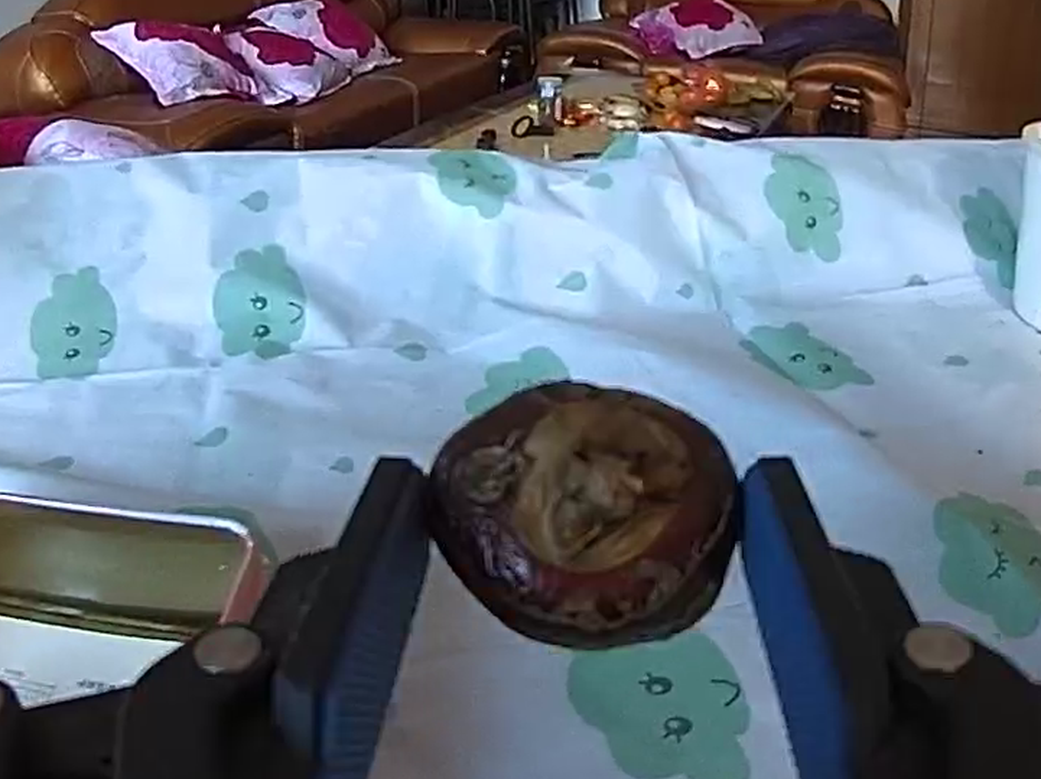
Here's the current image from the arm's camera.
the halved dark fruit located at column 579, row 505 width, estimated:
0.040 meters
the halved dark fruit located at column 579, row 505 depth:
0.107 meters
